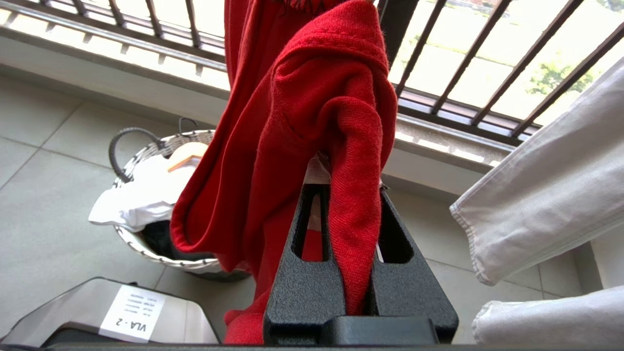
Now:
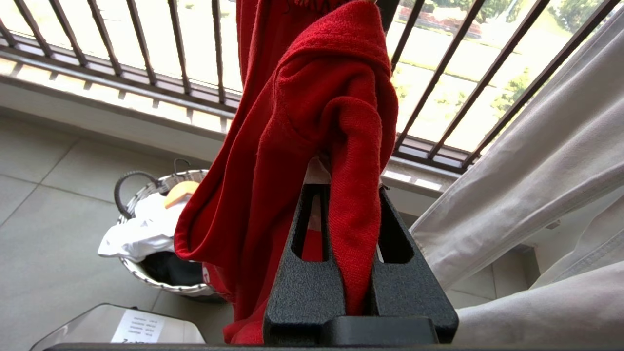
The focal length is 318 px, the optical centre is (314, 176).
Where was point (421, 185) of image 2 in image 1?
[462, 156]
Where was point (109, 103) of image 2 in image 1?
[111, 57]
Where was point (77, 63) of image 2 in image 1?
[75, 12]
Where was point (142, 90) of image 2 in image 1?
[147, 44]
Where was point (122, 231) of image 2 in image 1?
[118, 197]
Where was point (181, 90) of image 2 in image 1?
[190, 43]
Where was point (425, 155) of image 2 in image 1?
[468, 121]
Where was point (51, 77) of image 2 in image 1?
[48, 28]
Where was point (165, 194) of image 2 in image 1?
[168, 156]
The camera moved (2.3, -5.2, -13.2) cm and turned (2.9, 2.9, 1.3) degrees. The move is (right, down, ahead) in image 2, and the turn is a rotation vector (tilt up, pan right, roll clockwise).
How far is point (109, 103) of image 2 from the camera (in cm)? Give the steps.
Match in image 1: (111, 57)
Lens distortion: small
Corrected for the turn = (111, 57) rotated by (-2.9, -2.9, -1.3) degrees = (89, 76)
Parallax in y = 76 − 103 = -27 px
Pixels from centre = 76 − 176 = -100 px
Depth = (focal length × move down − pixels from centre × move ahead) ÷ parallax = (318 × (-5.2) − (-100) × (-13.2)) ÷ (-27) = (-1653.6 − 1320) ÷ (-27) = -2973.6 ÷ (-27) = 110.1 cm
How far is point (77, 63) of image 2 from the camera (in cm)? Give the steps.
Match in image 1: (75, 12)
Lens distortion: small
Corrected for the turn = (75, 12) rotated by (-2.9, -2.9, -1.3) degrees = (52, 31)
Parallax in y = 31 − 63 = -32 px
Pixels from centre = 31 − 176 = -145 px
Depth = (focal length × move down − pixels from centre × move ahead) ÷ parallax = (318 × (-5.2) − (-145) × (-13.2)) ÷ (-32) = (-1653.6 − 1914) ÷ (-32) = -3567.6 ÷ (-32) = 111.5 cm
